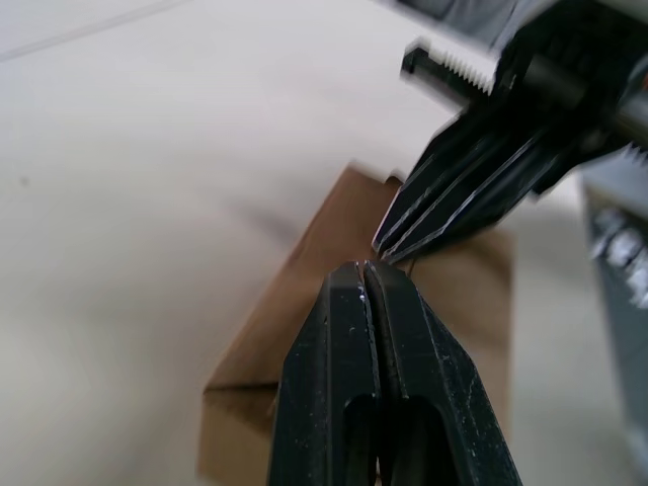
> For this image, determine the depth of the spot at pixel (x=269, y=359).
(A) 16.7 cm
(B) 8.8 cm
(B) 8.8 cm
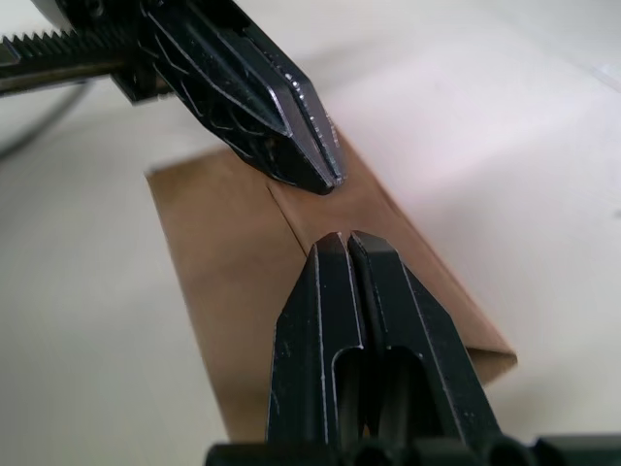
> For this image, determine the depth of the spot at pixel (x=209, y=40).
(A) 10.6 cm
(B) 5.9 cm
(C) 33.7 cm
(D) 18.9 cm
(A) 10.6 cm
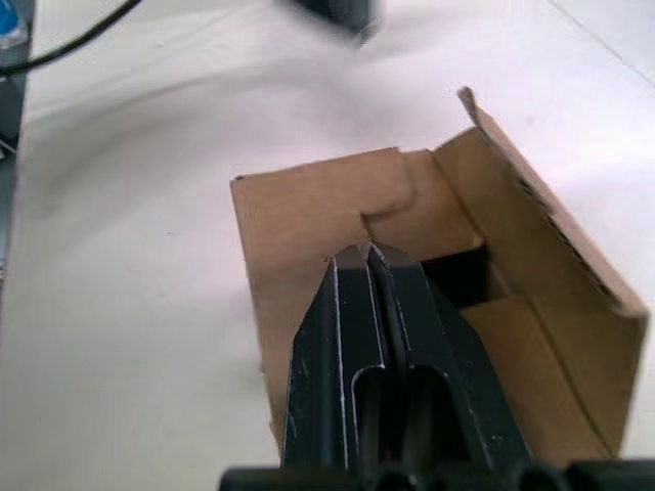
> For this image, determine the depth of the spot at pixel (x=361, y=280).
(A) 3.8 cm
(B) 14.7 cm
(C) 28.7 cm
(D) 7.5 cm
(D) 7.5 cm
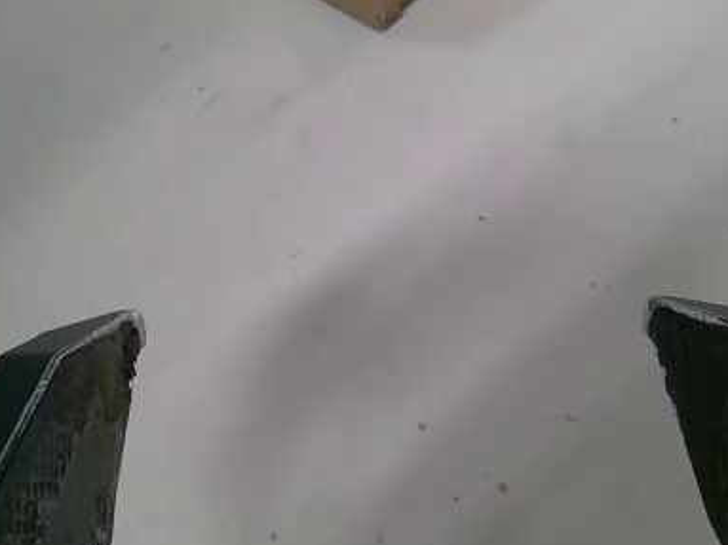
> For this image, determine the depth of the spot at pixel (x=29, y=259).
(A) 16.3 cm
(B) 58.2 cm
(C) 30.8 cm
(A) 16.3 cm
